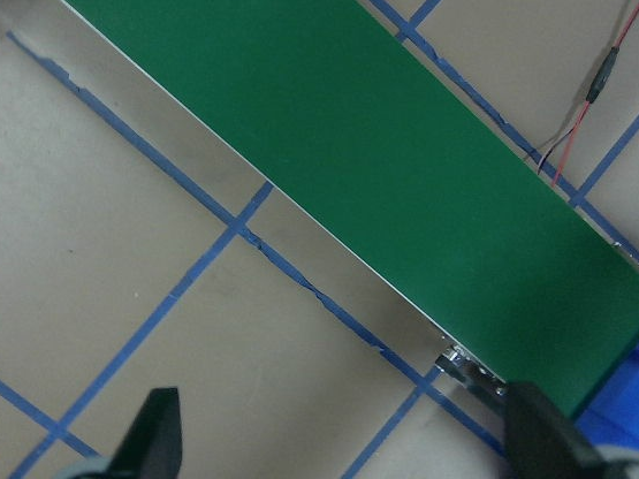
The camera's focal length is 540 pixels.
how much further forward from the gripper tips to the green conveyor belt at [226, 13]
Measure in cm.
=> 26.1 centimeters forward.
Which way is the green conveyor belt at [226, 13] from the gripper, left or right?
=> Confirmed: left.
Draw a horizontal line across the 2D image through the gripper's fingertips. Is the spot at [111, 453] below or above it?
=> In the 2D image, the spot at [111, 453] is below the gripper's fingertips.
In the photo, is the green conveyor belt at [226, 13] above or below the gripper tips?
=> The green conveyor belt at [226, 13] appears above the gripper tips in the photo.
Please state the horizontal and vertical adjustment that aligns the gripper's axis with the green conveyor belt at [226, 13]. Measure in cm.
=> Move 6.8 centimeters left and 17.2 centimeters up.
